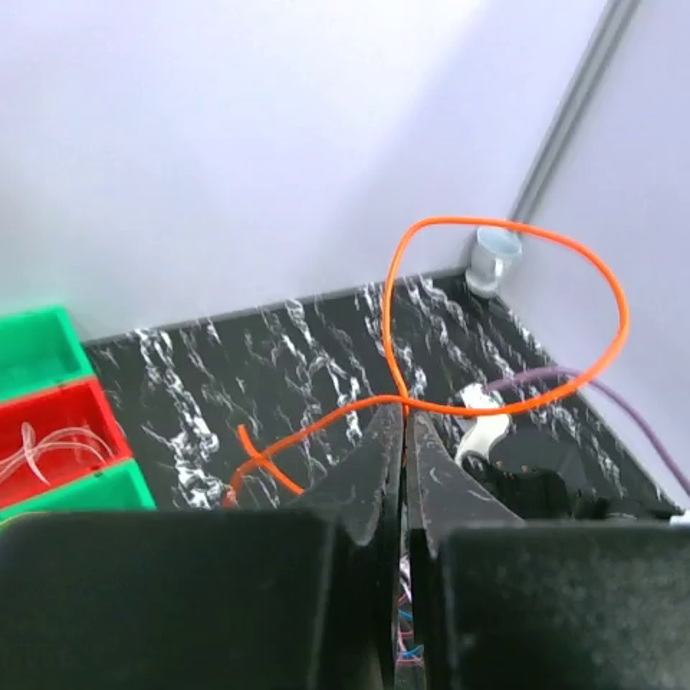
The real-world width of the cup is close to 7 cm.
The longest measurement of the cup is around 13 cm.
As far as I can tell, the cup is 97 cm from the camera.
